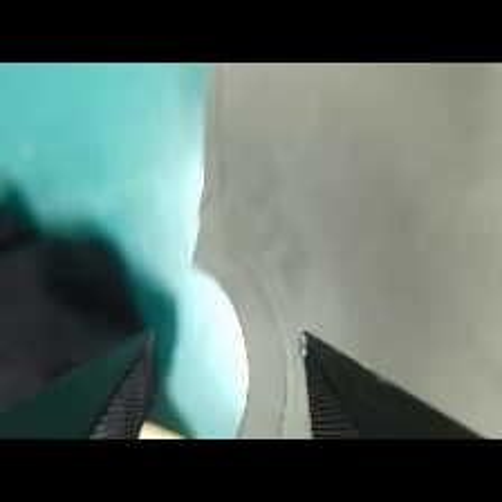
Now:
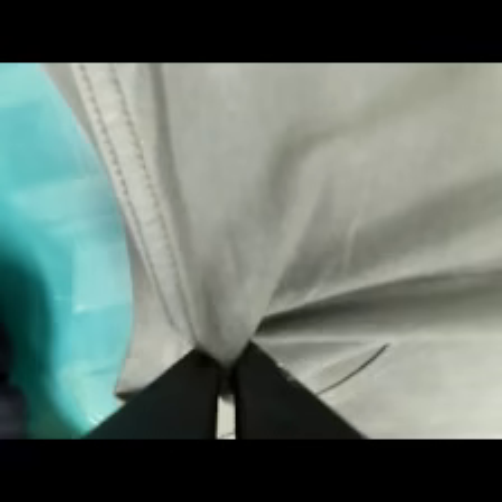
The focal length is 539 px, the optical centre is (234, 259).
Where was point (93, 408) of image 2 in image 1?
[190, 403]
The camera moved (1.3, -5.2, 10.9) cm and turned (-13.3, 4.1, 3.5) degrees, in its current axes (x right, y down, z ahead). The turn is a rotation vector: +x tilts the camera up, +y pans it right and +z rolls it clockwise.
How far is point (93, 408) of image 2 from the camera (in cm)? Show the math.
In image 1: (190, 403)
Lens distortion: small
Corrected for the turn = (190, 403) rotated by (13.3, -4.1, -3.5) degrees = (158, 279)
Disparity in y = 279 - 408 = -129 px
Pixels from centre = 279 - 259 = 20 px
Depth = (focal length * move down - pixels from centre * move ahead) / disparity = (539 * (-5.2) - 20 * 10.9) / (-129) = (-2802.8 - 218) / (-129) = -3020.8 / (-129) = 23.4 cm
